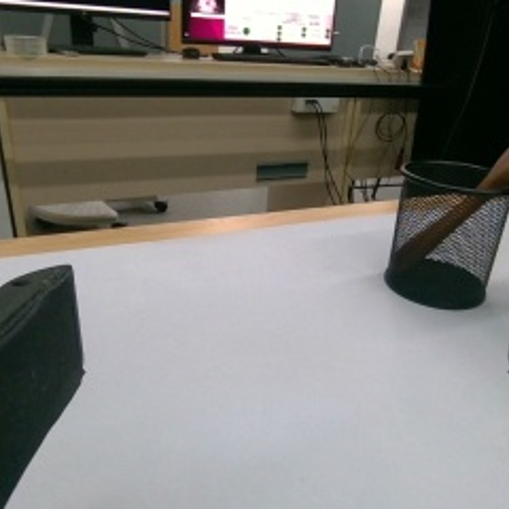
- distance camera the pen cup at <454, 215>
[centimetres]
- Approx. 33.1 centimeters
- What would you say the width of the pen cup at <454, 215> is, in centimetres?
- Approx. 7.4 centimeters
